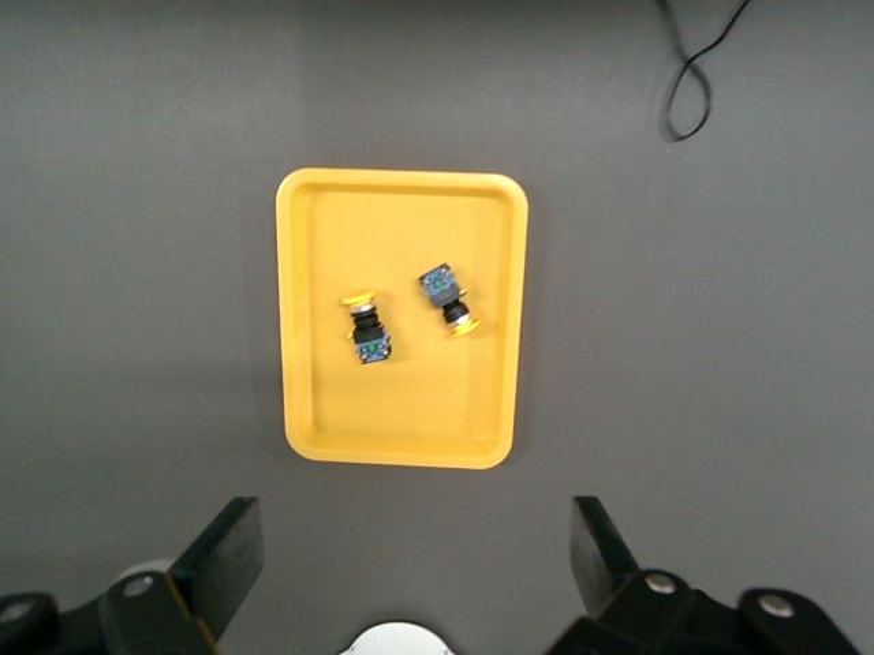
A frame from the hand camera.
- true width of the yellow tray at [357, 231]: 0.264 metres
